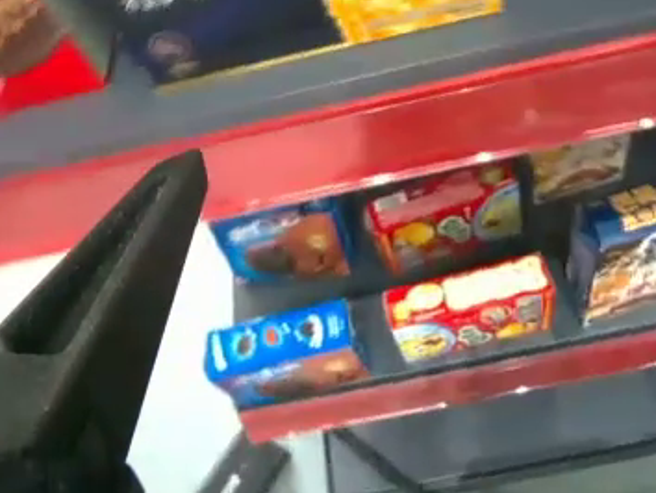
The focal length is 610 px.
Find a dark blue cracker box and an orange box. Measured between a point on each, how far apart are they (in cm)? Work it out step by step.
Dark blue cracker box: pixel (278, 358), depth ≈ 55.3 cm
Orange box: pixel (486, 304), depth ≈ 55.5 cm
Offset in the image plane ≈ 19.4 cm
Depth offset = 55.5 - 55.3 = 0.2 cm
Distance = √(offset in the image plane² + depth offset²) = √(19.4² + 0.2²) = 19.4 cm
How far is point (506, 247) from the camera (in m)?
0.637
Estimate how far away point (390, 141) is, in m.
0.266
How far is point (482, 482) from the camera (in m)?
0.913
